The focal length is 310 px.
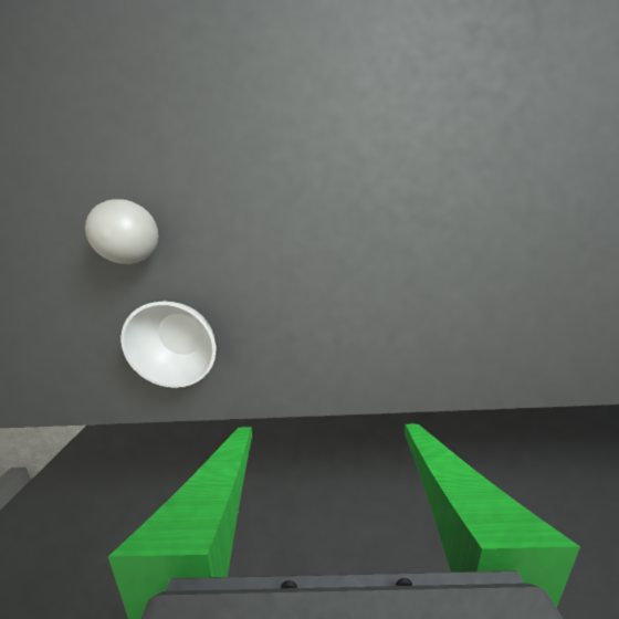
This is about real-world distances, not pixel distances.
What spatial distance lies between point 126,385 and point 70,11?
351 millimetres

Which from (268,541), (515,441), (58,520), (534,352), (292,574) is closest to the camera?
(534,352)

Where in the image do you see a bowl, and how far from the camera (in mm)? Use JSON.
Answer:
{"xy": [168, 344], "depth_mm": 347}

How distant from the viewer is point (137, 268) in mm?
325

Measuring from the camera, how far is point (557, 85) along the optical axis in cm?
27.6

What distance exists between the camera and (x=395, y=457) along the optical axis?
2.243 ft

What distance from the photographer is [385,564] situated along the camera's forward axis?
482mm

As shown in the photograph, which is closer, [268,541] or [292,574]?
[292,574]

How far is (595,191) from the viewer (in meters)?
0.303

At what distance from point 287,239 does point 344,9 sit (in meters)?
0.192

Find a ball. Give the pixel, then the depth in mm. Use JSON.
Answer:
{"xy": [122, 231], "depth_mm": 261}

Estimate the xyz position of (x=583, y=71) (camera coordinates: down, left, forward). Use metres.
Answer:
(-0.206, -0.237, 0.272)

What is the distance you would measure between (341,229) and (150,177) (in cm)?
18.7

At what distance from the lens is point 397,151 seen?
29.2 cm

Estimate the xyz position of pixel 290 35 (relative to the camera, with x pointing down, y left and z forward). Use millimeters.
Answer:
(-229, 16, 264)

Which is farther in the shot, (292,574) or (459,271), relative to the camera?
(292,574)

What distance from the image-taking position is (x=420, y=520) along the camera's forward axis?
1.792 ft

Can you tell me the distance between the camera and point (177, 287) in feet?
1.087

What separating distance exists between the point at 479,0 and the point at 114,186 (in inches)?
13.93
